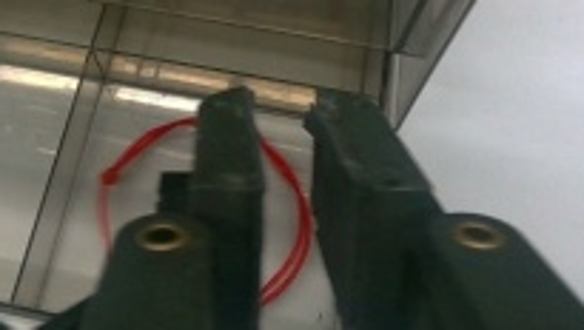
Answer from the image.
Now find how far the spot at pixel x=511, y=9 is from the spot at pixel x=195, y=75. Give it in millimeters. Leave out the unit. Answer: 100
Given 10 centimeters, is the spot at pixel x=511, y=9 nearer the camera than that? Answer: no
